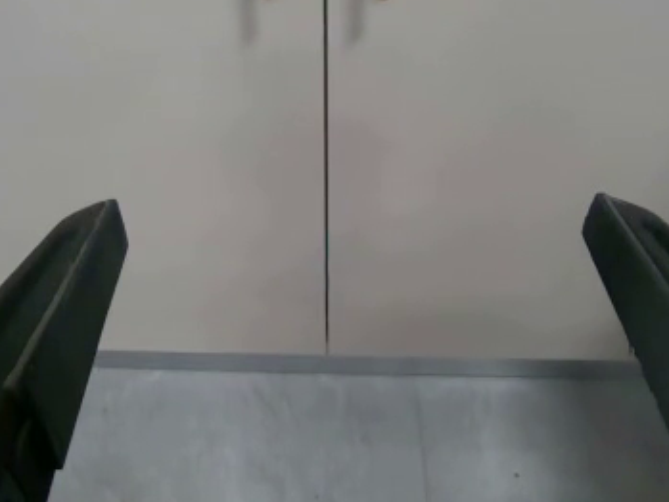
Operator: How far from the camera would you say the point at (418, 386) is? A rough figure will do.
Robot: 0.84 metres.
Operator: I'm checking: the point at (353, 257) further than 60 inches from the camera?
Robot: No.
